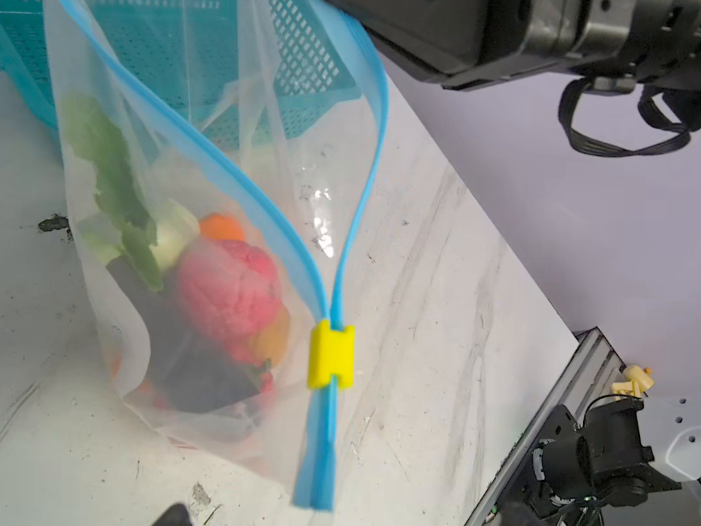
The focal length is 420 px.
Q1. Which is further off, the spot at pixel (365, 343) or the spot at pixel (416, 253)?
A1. The spot at pixel (416, 253).

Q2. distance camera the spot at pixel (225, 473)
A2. ~34.3 cm.

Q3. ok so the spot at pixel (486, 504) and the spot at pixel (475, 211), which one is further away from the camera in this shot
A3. The spot at pixel (475, 211).

